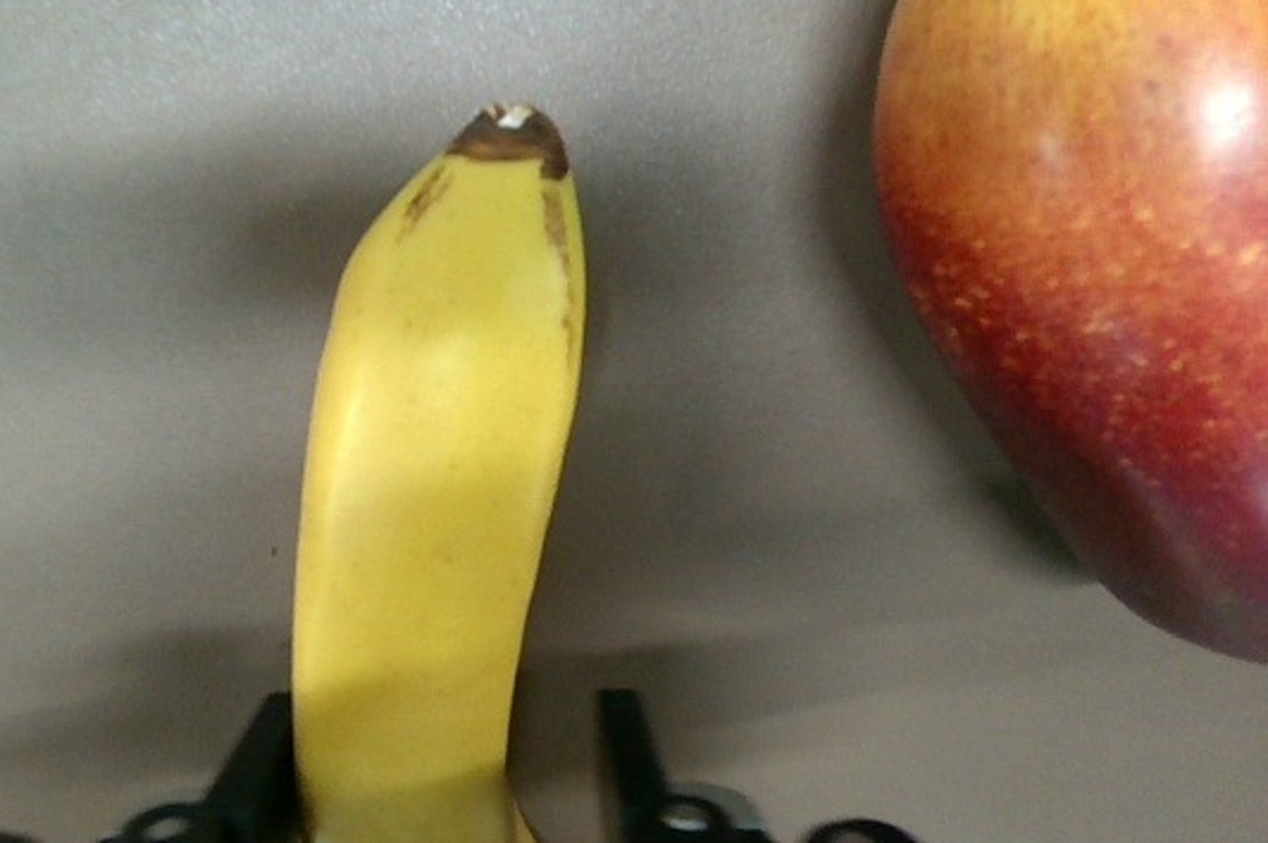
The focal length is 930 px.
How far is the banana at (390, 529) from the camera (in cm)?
12.1
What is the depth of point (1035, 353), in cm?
11.2
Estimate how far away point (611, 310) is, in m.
0.15
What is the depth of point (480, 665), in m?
0.12
